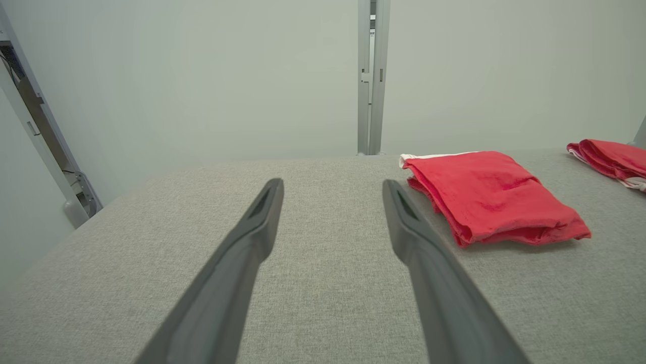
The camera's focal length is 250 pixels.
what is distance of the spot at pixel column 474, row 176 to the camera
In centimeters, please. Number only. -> 29.1
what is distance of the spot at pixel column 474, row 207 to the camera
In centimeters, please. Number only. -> 26.1
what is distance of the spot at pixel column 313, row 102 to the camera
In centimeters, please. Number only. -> 76.0
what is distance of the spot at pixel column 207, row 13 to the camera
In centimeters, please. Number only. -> 64.4
